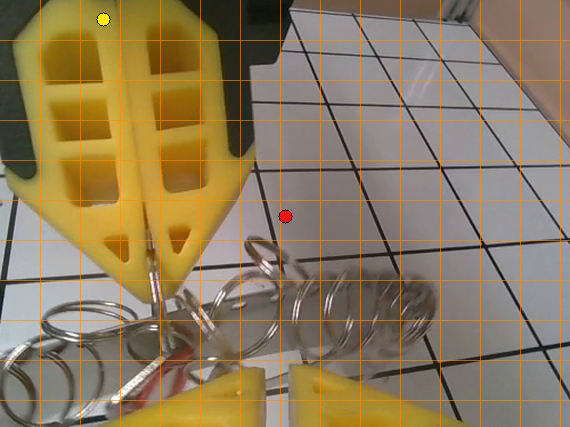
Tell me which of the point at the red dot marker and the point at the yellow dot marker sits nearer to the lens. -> Of the point at the red dot marker and the point at the yellow dot marker, the shallower in depth is the point at the yellow dot marker.
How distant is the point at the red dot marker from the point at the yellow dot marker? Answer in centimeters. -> The 3D distance between the point at the yellow dot marker and the point at the red dot marker comes to 31.1 centimetres.
